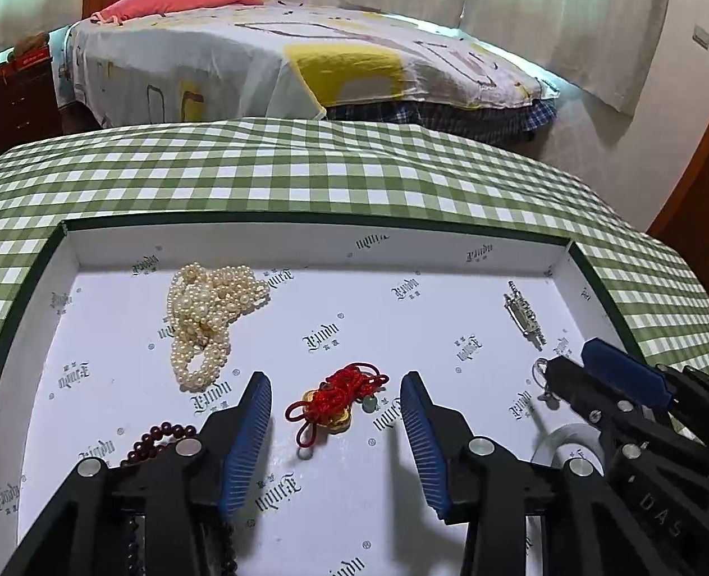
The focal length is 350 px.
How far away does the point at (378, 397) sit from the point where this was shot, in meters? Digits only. 0.148
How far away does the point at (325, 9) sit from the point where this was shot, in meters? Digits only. 1.283
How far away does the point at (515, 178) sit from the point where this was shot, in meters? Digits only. 0.403
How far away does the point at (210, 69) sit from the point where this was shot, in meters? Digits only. 0.410
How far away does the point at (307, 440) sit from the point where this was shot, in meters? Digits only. 0.129
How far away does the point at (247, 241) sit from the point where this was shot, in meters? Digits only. 0.172
